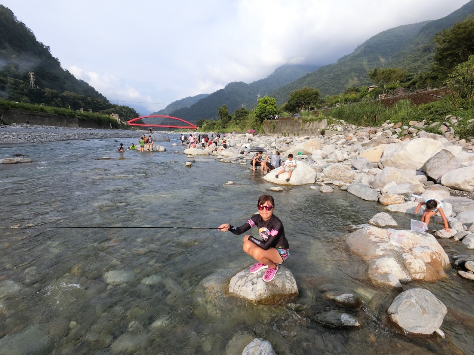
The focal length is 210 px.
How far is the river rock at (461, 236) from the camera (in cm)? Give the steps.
Edges: (454, 240), (466, 230)
Actual span ≈ 37.7 cm
Apparent span = √((466 − 454)² + (240 − 230)²) = 16 px
Distance = focal length × actual span ÷ apparent span = 210 × 37.7 ÷ 16 = 494.8 cm
